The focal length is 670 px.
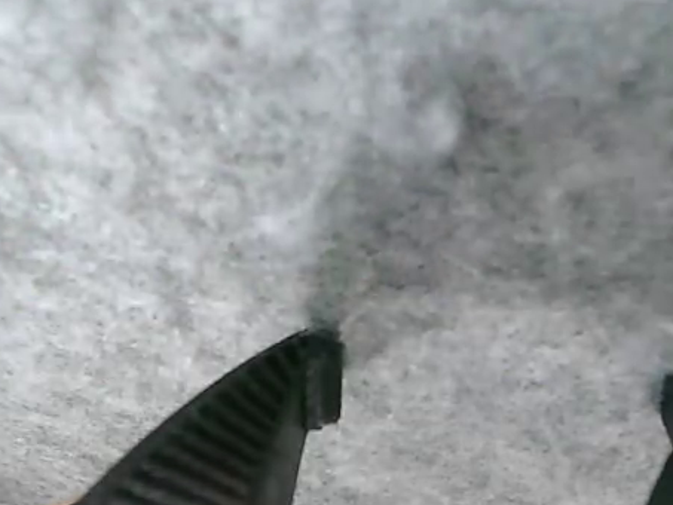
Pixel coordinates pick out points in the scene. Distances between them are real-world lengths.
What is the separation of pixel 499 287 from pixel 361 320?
26 mm

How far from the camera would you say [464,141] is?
0.312ft

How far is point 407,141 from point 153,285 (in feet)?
0.19

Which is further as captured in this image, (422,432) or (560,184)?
(422,432)

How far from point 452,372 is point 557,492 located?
41mm

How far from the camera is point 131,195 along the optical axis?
0.370 feet

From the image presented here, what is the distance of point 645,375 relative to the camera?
119 mm

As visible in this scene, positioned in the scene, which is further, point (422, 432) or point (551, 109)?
point (422, 432)

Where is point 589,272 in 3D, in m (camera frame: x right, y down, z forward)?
(0.040, 0.003, 0.106)

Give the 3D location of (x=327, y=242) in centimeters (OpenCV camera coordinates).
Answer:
(-0.1, -0.2, 11.2)

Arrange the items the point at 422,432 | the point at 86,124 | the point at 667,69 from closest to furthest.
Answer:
the point at 667,69
the point at 86,124
the point at 422,432

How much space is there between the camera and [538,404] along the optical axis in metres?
0.13

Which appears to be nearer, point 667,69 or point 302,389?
point 667,69

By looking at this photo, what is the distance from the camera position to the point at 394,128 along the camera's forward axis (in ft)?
0.31

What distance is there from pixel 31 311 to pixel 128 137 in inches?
2.01

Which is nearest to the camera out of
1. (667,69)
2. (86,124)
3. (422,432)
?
(667,69)

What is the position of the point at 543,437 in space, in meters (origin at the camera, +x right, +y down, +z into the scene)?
(0.041, 0.037, 0.135)

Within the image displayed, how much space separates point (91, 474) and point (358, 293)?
0.10 m

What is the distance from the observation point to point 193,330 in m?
0.13

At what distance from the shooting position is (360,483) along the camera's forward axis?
0.16m

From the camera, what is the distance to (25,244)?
124 mm

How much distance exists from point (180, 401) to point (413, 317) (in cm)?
5.7

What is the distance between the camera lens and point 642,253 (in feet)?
0.33
